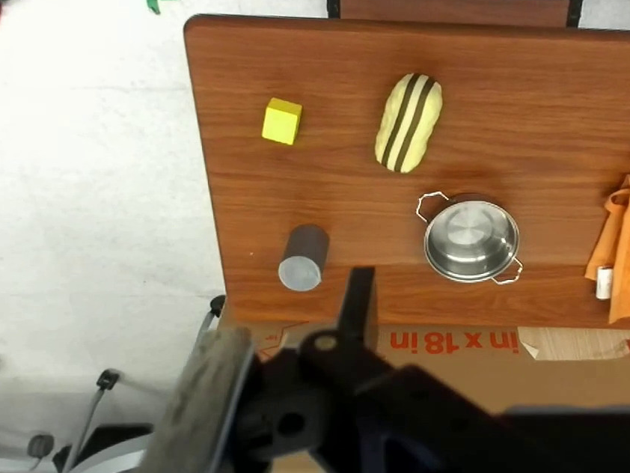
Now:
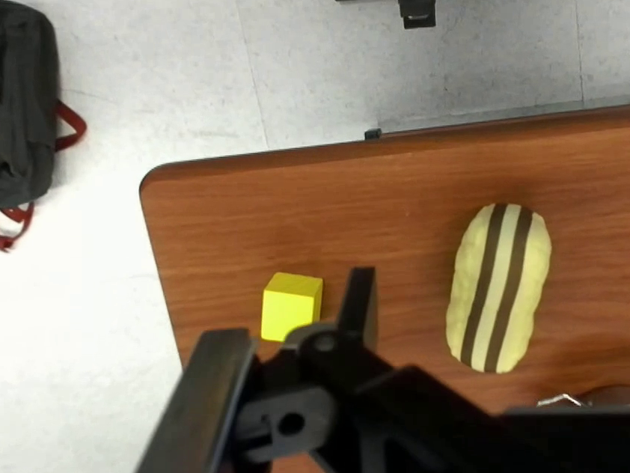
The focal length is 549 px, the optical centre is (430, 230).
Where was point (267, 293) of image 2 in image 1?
[269, 109]
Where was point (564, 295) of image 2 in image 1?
[450, 136]
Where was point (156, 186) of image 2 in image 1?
[196, 30]
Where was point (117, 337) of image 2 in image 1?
[85, 141]
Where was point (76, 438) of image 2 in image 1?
[47, 225]
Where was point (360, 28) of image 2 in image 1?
out of view
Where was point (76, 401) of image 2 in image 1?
[46, 193]
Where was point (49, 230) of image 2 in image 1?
[17, 31]
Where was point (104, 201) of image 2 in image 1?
[73, 11]
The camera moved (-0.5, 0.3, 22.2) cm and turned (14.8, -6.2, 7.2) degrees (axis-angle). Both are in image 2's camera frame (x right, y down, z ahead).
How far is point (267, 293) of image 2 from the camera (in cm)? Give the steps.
In image 1: (269, 109)
Lens distortion: small
Without the rotation = (269, 109) rotated by (-14.8, 6.2, -7.2) degrees = (330, 270)
Disparity in x = 330 − 267 = 63 px
Pixels from centre = 330 − 430 = -100 px
Depth = (focal length × move right − pixels from centre × move ahead) ÷ disparity = (549 × (-0.5) − (-100) × 22.2) ÷ 63 = (-274.5 − (-2220)) ÷ 63 = 1945.5 ÷ 63 = 30.9 cm
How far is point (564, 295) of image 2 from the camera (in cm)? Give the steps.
In image 1: (450, 136)
Lens distortion: small
Without the rotation = (450, 136) rotated by (-14.8, 6.2, -7.2) degrees = (507, 273)
Disparity in x = 507 − 564 = -57 px
Pixels from centre = 507 − 430 = 77 px
Depth = (focal length × move right − pixels from centre × move ahead) ÷ disparity = (549 × (-0.5) − 77 × 22.2) ÷ (-57) = (-274.5 − 1709.4) ÷ (-57) = -1983.9 ÷ (-57) = 34.8 cm
